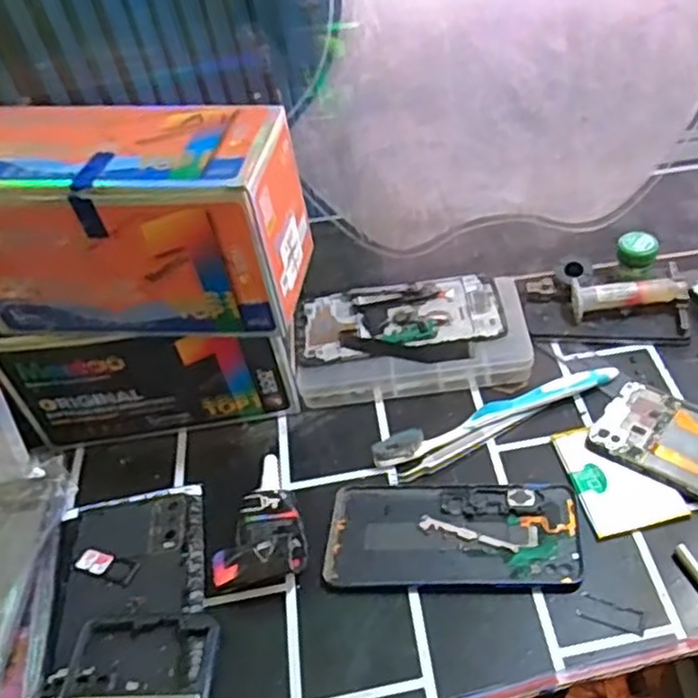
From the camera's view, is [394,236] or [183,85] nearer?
[183,85]

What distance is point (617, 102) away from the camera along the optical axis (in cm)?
50.1

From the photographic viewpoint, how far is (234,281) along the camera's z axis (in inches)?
16.58

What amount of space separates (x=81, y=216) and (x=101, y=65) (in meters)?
0.116

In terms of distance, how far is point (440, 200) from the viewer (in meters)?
0.545

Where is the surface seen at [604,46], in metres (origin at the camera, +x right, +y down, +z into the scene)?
(0.170, -0.198, 0.480)

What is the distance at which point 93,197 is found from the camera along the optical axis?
400 millimetres

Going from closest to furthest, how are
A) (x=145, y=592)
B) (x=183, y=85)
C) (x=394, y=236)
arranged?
1. (x=145, y=592)
2. (x=183, y=85)
3. (x=394, y=236)

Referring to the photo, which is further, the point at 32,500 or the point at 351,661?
the point at 32,500

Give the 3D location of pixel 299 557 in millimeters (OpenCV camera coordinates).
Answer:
(-29, 126, 427)

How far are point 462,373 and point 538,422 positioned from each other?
6.7 cm

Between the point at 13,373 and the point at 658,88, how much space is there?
0.464 meters

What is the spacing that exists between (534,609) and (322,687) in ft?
0.407

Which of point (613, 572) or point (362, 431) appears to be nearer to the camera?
point (613, 572)

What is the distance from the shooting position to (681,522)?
0.401 metres

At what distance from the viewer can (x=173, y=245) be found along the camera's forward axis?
41.2 cm

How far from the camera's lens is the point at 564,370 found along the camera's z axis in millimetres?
520

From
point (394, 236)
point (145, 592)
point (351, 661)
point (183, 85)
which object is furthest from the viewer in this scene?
point (394, 236)

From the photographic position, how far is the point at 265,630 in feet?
1.306

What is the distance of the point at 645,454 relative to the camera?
0.435 metres

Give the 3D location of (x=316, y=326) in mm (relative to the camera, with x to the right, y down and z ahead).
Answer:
(-22, -14, 552)

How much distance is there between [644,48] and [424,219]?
0.620 feet

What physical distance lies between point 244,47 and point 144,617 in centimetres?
34.0
